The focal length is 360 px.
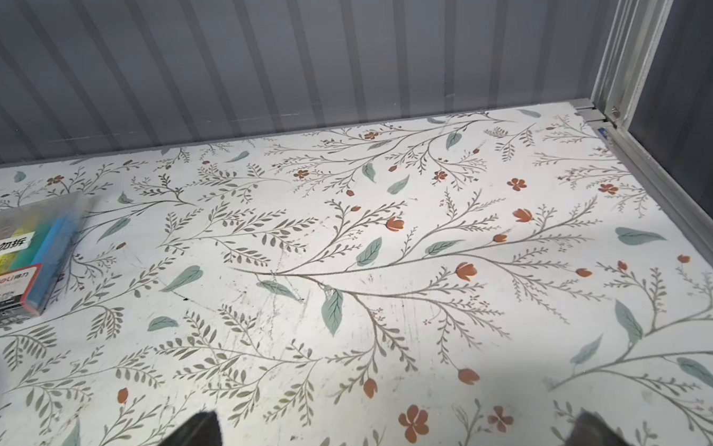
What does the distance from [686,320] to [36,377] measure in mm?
418

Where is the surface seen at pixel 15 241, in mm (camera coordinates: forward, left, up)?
(344, 294, -16)

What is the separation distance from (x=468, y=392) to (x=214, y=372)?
6.19 inches

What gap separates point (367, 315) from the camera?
0.242m

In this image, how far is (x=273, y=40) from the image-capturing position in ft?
1.386

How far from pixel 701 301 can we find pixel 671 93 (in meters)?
0.242

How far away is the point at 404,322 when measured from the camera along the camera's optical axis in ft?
0.764

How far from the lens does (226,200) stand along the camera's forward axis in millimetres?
367

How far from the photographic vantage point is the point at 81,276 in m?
0.325

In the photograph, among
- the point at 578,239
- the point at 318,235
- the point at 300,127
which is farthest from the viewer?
the point at 300,127

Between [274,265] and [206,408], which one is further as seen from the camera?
[274,265]

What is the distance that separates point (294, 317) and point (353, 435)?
8.7 cm

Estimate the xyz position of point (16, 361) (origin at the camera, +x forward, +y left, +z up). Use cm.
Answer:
(27.1, 23.2, -9.0)

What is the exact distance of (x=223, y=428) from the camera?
0.208 metres

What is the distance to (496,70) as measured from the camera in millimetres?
422

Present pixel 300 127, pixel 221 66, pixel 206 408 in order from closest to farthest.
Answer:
1. pixel 206 408
2. pixel 221 66
3. pixel 300 127

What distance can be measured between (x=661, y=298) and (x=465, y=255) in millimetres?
127

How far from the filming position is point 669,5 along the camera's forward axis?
1.078ft

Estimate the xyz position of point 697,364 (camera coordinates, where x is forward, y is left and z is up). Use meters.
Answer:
(0.177, -0.190, -0.074)

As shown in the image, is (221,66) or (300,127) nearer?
(221,66)

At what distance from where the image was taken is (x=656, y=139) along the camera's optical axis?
0.363m

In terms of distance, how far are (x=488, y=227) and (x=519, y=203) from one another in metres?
0.040

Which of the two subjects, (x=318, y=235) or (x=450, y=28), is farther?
(x=450, y=28)
